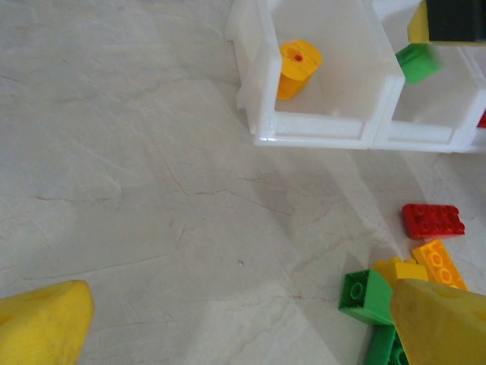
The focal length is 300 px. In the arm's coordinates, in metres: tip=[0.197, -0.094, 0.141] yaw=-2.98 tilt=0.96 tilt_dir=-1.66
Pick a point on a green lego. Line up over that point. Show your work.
Green lego: pixel (367, 292)
Going straight down, the gripper lands at: (176, 316)
Gap right in the image ≈ 0.132 m
Gap up in the image ≈ 0.015 m
Image right, in the arm's axes = (cos(yaw), sin(yaw)) = (cos(-2.98), sin(-2.98)) = (-0.987, -0.161)
Image up, in the arm's axes = (-sin(yaw), cos(yaw)) = (0.161, -0.987)
Move = gap right × image right + gap up × image up = 0.132 × (-0.987, -0.161) + 0.015 × (0.161, -0.987) = (-0.128, -0.036) m
Target = tip + move = (0.197, -0.094) + (-0.128, -0.036) = (0.069, -0.130) m
Length of the move = √((-0.128)² + (-0.036)²) = 0.133 m
Lined up to begin with (within 0.02 m)? 0.133 ≥ 0.02, so no
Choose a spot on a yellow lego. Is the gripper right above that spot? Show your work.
Yellow lego: pixel (433, 255)
Going straight down, the gripper lands at: (176, 316)
Gap right in the image ≈ 0.238 m
Gap up in the image ≈ 0.054 m
Image right, in the arm's axes = (cos(yaw), sin(yaw)) = (cos(-2.98), sin(-2.98)) = (-0.987, -0.161)
Image up, in the arm's axes = (-sin(yaw), cos(yaw)) = (0.161, -0.987)
Move = gap right × image right + gap up × image up = 0.238 × (-0.987, -0.161) + 0.054 × (0.161, -0.987) = (-0.226, -0.092) m
Target = tip + move = (0.197, -0.094) + (-0.226, -0.092) = (-0.029, -0.186) m
Length of the move = √((-0.226)² + (-0.092)²) = 0.244 m
Lined up (within 0.02 m)? 0.244 ≥ 0.02, so no
